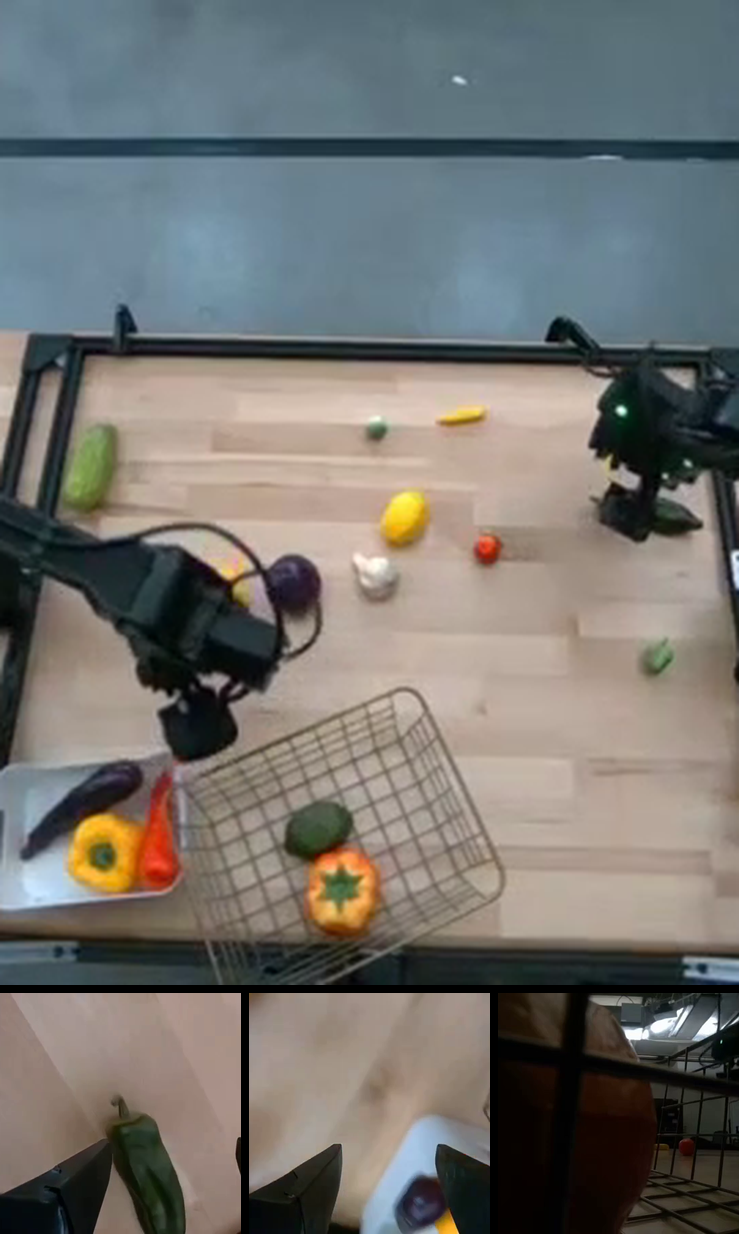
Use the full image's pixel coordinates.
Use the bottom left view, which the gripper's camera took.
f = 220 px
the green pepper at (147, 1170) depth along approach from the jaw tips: 35 millimeters
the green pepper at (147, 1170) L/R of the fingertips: Left
